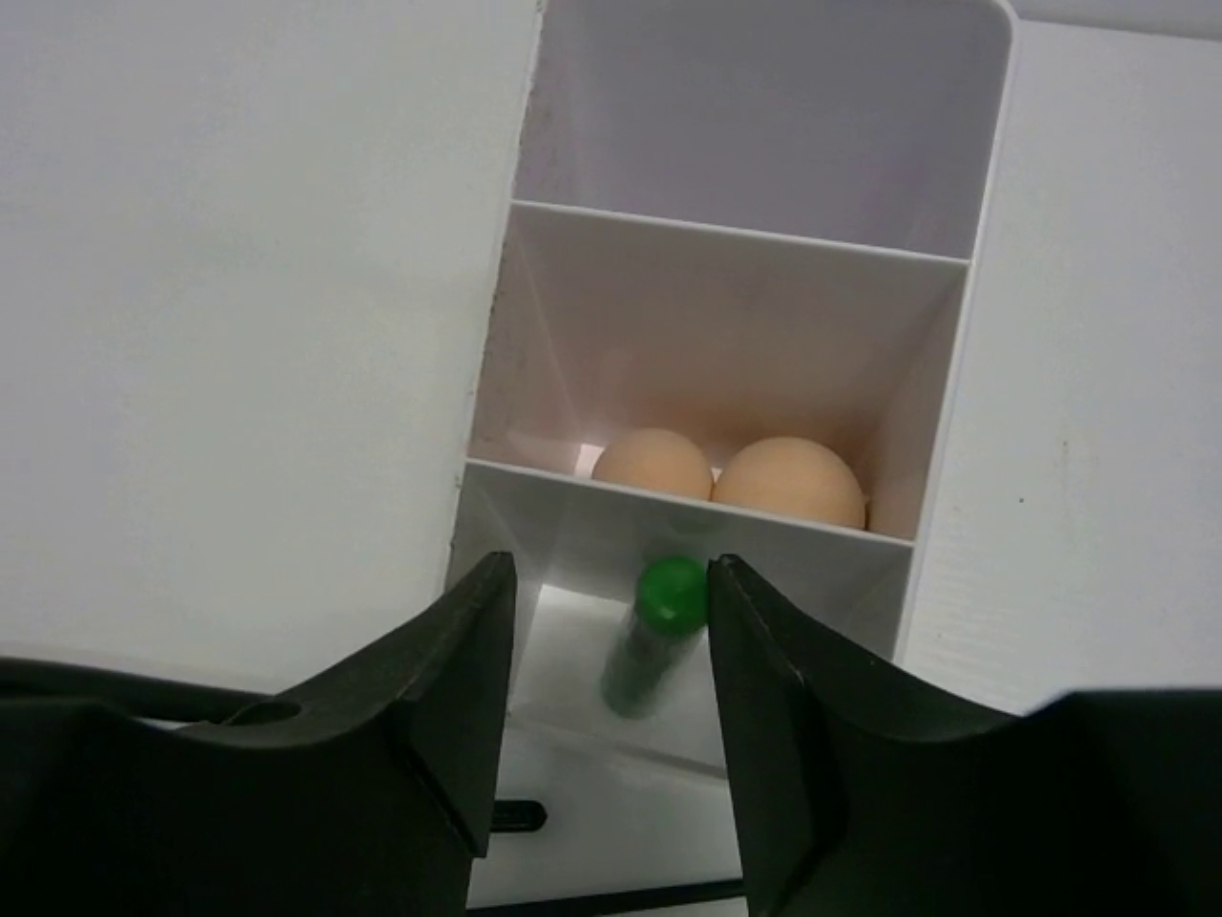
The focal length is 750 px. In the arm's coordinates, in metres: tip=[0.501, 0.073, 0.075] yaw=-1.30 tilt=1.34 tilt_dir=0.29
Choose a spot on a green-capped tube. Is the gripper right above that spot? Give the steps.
Green-capped tube: pixel (657, 627)
Going straight down, the gripper lands at: (637, 669)
Offset right in the image ≈ 0.008 m
Offset up in the image ≈ -0.003 m
Image right, in the arm's axes = (cos(yaw), sin(yaw)) = (cos(-1.30), sin(-1.30)) = (0.267, -0.964)
Image up, in the arm's axes = (-sin(yaw), cos(yaw)) = (0.964, 0.267)
Move = offset right × image right + offset up × image up = 0.008 × (0.267, -0.964) + (-0.003) × (0.964, 0.267) = (-0.001, -0.009) m
New position = tip + move = (0.501, 0.073) + (-0.001, -0.009) = (0.500, 0.064) m
Distance to move = √((-0.001)² + (-0.009)²) = 0.009 m
Lined up (within 0.02 m)? 0.009 < 0.02, so yes
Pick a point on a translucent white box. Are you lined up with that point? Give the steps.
Translucent white box: pixel (762, 234)
Going straight down, the gripper lands at: (637, 669)
Offset right in the image ≈ 0.033 m
Offset up in the image ≈ 0.059 m
Image right, in the arm's axes = (cos(yaw), sin(yaw)) = (cos(-1.30), sin(-1.30)) = (0.267, -0.964)
Image up, in the arm's axes = (-sin(yaw), cos(yaw)) = (0.964, 0.267)
Move = offset right × image right + offset up × image up = 0.033 × (0.267, -0.964) + 0.059 × (0.964, 0.267) = (0.066, -0.016) m
New position = tip + move = (0.501, 0.073) + (0.066, -0.016) = (0.567, 0.057) m
Distance to move = √(0.066² + (-0.016)²) = 0.068 m
Lined up (within 0.02 m)? 0.068 ≥ 0.02, so no
